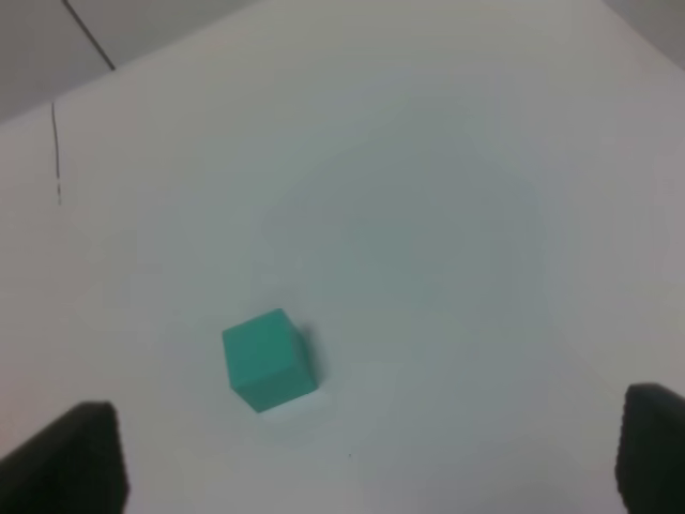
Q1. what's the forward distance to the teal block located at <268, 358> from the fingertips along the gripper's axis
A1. 0.232 m

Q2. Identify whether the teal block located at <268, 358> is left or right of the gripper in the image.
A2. left

